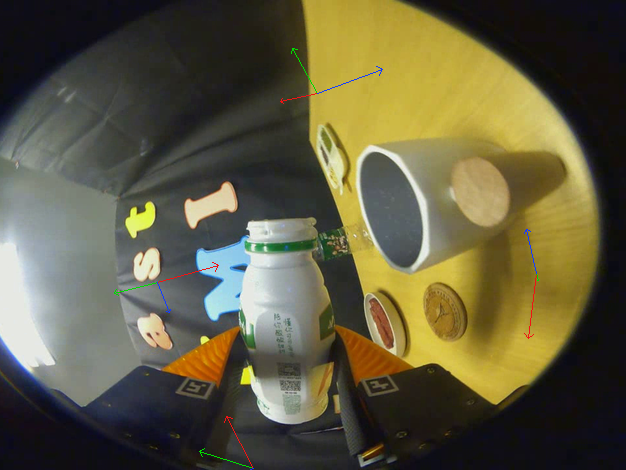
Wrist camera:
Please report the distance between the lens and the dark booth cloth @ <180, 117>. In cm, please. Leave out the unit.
71.6

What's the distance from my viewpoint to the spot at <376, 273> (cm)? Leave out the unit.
45.3

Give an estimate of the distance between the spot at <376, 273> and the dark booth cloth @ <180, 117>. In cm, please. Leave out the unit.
107.8

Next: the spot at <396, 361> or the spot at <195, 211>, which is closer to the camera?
spot at <396, 361>

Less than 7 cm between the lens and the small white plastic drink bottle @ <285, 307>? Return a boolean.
False

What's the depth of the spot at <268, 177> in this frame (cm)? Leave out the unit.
89.0

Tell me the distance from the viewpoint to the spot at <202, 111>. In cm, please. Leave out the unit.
71.7

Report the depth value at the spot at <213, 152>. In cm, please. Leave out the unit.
88.1

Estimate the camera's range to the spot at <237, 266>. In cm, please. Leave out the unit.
80.5

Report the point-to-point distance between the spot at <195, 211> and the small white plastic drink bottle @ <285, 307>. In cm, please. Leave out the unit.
96.0

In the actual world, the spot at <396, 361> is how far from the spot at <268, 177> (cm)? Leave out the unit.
91.6

